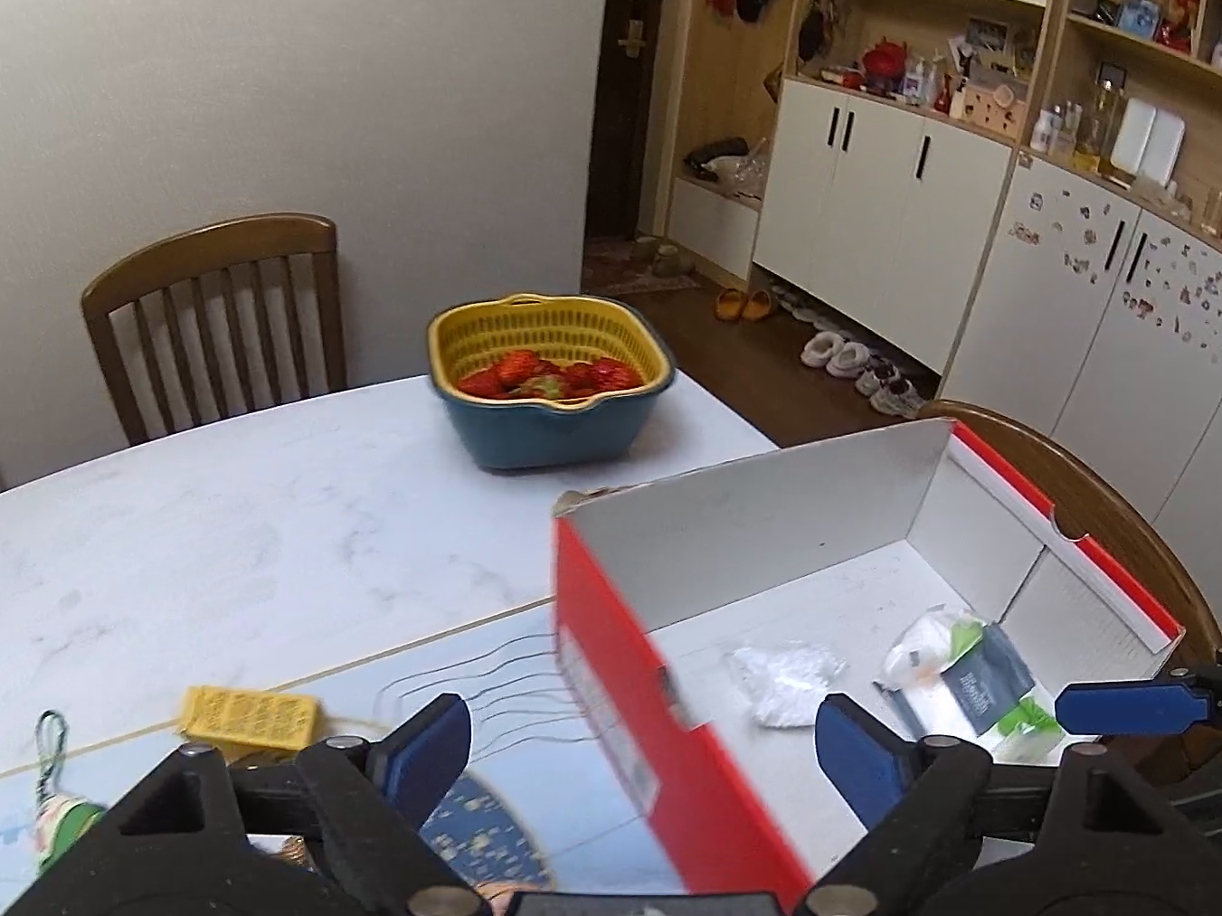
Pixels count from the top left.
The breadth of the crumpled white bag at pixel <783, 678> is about 0.05 m.
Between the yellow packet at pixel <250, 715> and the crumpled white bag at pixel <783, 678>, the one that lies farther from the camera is the crumpled white bag.
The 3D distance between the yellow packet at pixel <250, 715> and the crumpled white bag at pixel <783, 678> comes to 0.28 m.
